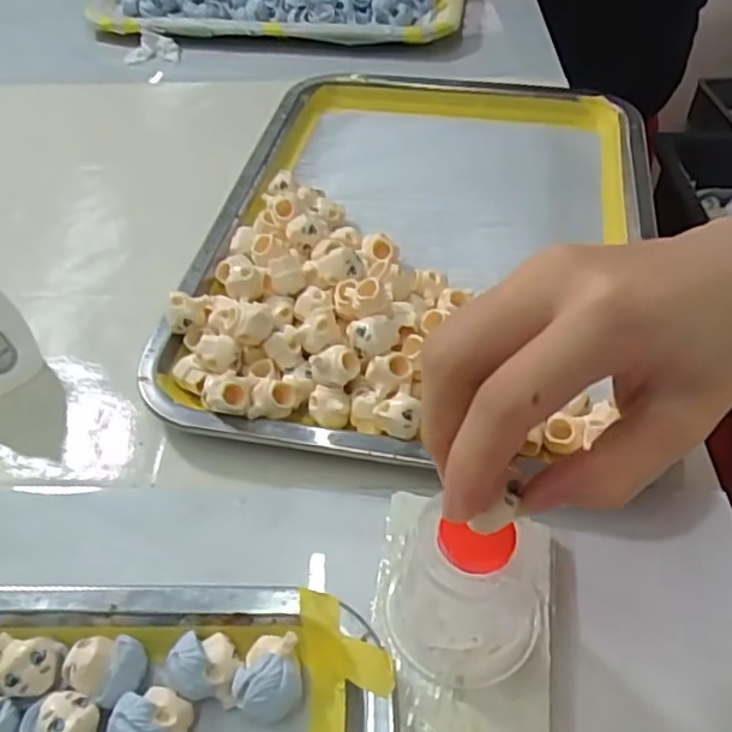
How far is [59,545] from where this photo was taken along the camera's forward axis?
302mm

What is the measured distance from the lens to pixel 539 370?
6.93 inches

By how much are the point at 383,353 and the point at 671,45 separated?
827 mm

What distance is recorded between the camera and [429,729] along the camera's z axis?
239 mm

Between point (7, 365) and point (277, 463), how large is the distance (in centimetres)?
15.6

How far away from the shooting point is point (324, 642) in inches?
10.05

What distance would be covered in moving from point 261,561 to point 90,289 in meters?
0.232

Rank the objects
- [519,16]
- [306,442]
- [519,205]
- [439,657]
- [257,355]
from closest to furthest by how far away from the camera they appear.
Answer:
[439,657]
[306,442]
[257,355]
[519,205]
[519,16]

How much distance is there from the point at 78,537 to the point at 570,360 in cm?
23.7

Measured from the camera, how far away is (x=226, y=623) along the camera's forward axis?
26.2 centimetres

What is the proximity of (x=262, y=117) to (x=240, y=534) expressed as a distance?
18.63 inches

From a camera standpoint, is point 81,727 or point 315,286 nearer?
point 81,727

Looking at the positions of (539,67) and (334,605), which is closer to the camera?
(334,605)

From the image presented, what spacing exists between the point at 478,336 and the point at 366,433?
14.7cm

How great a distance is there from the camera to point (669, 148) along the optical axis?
724mm

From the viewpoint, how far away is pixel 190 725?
0.792 feet

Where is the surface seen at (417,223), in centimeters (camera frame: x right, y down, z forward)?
(3.3, -9.2, 43.7)

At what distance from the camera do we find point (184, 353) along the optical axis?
0.357 meters

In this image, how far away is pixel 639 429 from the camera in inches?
7.50

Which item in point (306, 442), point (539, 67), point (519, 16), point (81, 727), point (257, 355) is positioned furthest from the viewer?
point (519, 16)

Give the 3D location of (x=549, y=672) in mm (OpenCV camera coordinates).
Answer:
(68, 114, 251)

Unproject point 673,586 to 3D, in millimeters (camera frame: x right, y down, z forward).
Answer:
(125, 89, 274)
